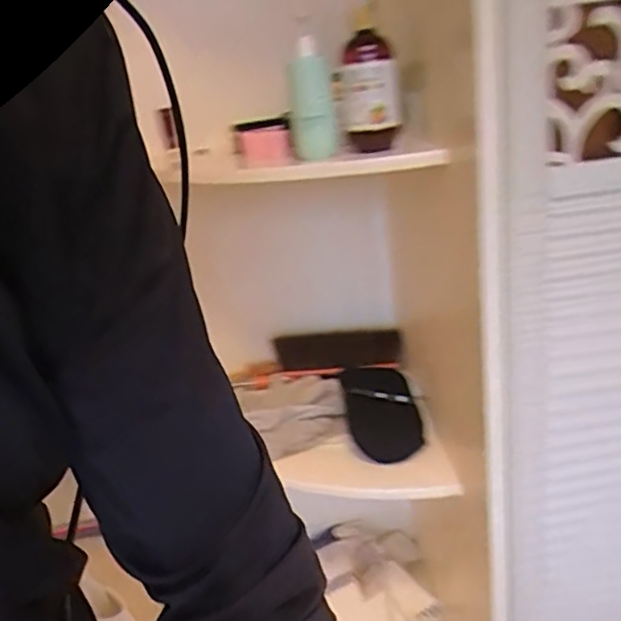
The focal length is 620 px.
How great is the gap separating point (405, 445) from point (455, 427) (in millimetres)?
334

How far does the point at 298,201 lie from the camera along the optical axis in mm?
1185

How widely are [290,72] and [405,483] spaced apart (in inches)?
25.35

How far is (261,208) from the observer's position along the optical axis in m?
1.159

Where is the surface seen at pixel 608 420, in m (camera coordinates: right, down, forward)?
(0.386, 0.142, 0.808)

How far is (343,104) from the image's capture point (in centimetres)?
86.7

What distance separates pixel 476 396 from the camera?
4.196 feet

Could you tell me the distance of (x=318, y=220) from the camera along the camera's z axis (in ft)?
3.967

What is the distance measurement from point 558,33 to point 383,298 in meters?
0.705

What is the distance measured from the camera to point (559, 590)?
0.933 meters

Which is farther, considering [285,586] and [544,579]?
[544,579]

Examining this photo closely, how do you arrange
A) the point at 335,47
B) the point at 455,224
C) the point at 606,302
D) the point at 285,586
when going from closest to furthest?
the point at 285,586
the point at 606,302
the point at 335,47
the point at 455,224

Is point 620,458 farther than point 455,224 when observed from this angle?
No

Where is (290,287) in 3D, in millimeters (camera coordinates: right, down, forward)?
(-39, -46, 1240)

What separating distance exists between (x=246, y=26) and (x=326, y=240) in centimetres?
41.5

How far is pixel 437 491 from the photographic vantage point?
956 millimetres

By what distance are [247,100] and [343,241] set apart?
1.175 feet

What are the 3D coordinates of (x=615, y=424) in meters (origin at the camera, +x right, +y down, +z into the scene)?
(0.401, 0.150, 0.819)

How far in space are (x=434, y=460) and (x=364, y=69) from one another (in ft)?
1.981

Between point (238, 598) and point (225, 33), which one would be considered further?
point (225, 33)

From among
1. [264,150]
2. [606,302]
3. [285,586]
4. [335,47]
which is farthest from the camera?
[264,150]

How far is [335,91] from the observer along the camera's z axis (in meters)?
0.844

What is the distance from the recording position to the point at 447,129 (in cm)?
87.8
